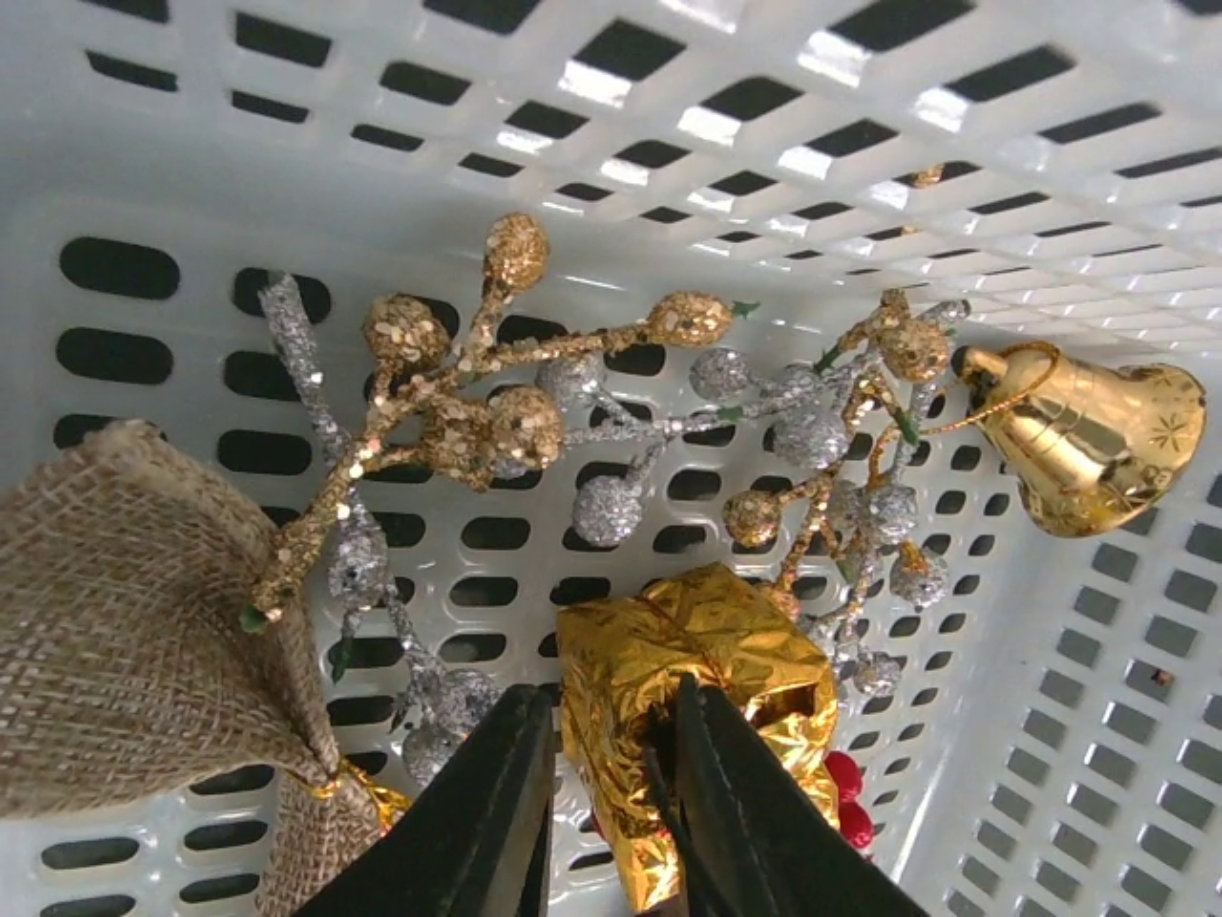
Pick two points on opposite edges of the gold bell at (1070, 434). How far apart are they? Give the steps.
Actual size ≈ 3.2 cm
Edge pixels: (1052, 533), (1084, 362)
Size in the image = sqrt((1084 - 1052)^2 + (533 - 362)^2) = 174 px
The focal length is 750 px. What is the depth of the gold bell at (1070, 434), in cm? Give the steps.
Distance = focal length * actual size / size in the image = 750 * 3.2 / 174 = 13.8 cm
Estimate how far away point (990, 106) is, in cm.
5.2
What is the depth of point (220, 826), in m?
0.105
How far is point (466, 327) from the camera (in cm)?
9.5
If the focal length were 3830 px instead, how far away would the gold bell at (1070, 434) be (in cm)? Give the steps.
Distance = focal length * actual size / size in the image = 3830 * 3.2 / 174 = 70.4 cm
